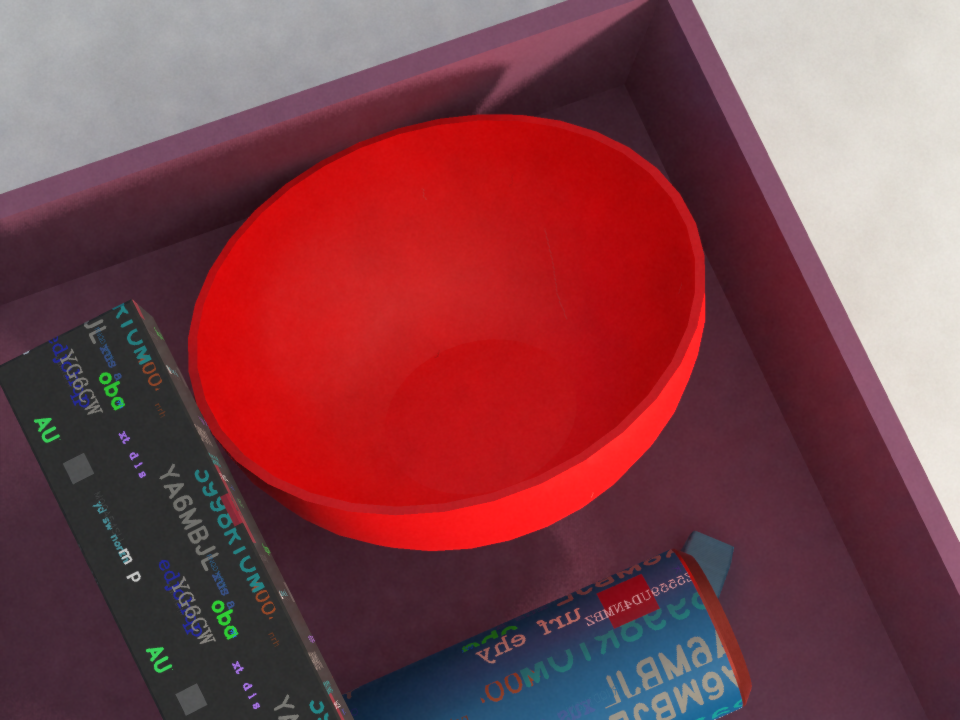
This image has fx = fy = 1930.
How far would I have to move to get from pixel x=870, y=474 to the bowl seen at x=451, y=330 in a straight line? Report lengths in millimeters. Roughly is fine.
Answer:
150
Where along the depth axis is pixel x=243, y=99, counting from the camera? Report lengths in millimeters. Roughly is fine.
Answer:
690
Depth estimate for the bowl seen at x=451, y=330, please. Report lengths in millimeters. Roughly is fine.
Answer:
665
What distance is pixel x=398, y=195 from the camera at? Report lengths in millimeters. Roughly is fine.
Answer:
662
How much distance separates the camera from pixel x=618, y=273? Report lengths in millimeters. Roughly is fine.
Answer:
642
